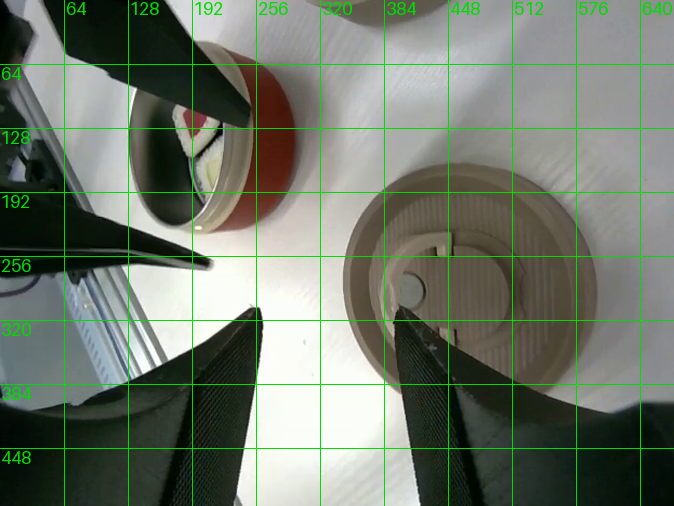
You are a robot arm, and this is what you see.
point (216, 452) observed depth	3.6 inches
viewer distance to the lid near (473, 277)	7.2 inches
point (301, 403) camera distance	11.0 inches
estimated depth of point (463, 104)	7.7 inches
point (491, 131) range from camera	7.4 inches
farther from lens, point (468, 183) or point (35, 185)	point (35, 185)
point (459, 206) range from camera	7.3 inches
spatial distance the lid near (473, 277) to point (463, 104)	3.1 inches
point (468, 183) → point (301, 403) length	7.1 inches
